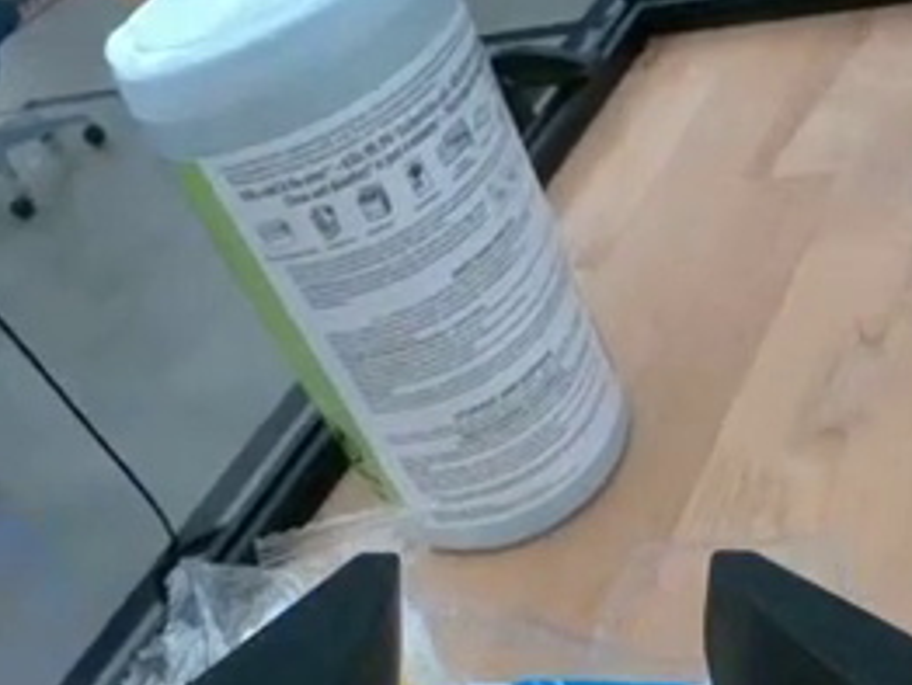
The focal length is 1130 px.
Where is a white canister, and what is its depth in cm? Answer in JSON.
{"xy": [301, 64], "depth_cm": 30.4}
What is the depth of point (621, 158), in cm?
60.2
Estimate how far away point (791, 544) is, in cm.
37.3
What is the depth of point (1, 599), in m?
2.02
